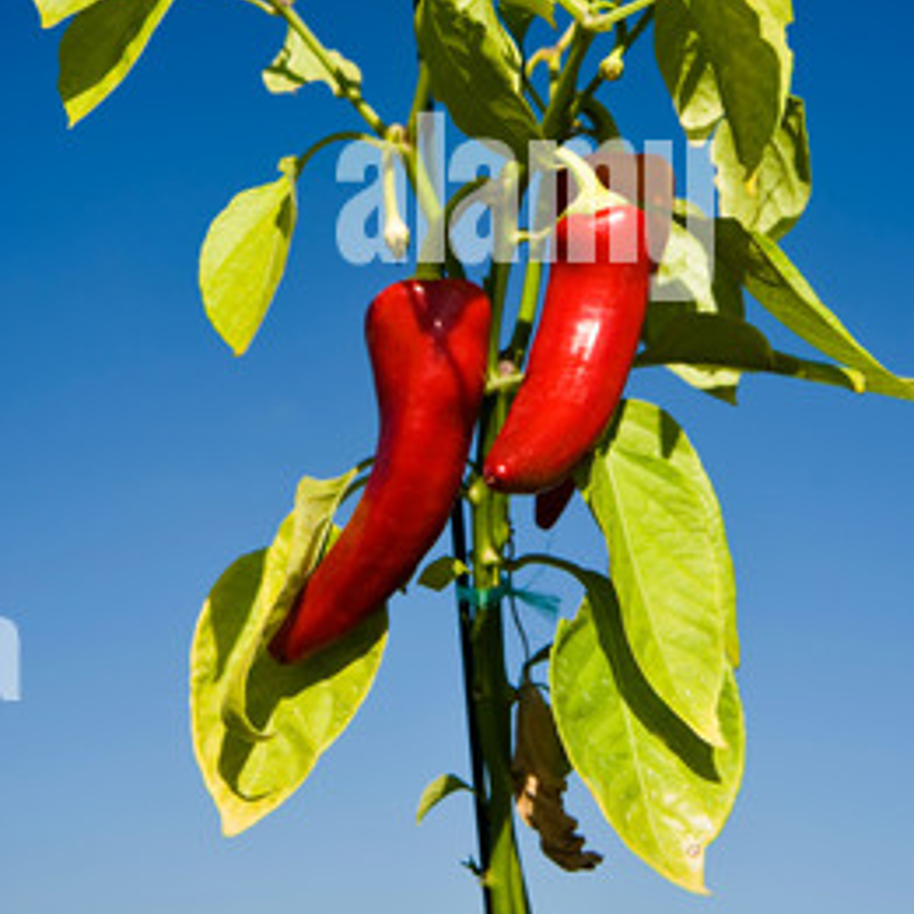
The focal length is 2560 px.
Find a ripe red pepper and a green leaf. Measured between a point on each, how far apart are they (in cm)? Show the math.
Ripe red pepper: pixel (404, 457), depth ~ 77.1 cm
Green leaf: pixel (264, 691), depth ~ 79.4 cm
Gap in the image plane ~ 8.7 cm
Depth gap = 79.4 - 77.1 = 2.3 cm
Distance = sqrt(gap in the image plane**2 + depth gap**2) = sqrt(8.7**2 + 2.3**2) = 9.0 cm
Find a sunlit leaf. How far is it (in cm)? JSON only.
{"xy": [642, 744], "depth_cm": 77.3}
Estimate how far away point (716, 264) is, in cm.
81.3
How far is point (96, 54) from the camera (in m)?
0.794
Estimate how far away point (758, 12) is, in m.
0.765
